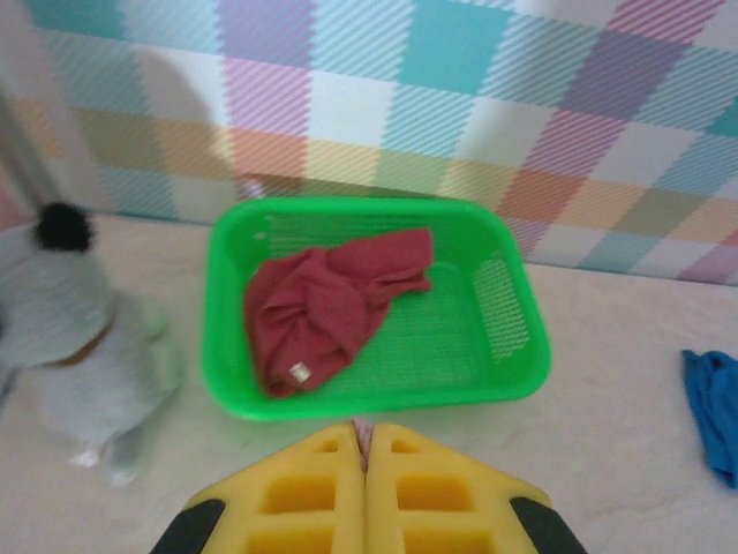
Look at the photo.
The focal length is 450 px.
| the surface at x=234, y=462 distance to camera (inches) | 19.0 |
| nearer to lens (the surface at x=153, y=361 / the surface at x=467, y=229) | surface at x=153, y=361 |
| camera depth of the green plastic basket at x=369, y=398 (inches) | 17.5 |
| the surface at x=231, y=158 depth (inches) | 21.8 |
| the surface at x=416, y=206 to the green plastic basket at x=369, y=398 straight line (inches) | 10.3 |
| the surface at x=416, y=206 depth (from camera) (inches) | 23.0 |
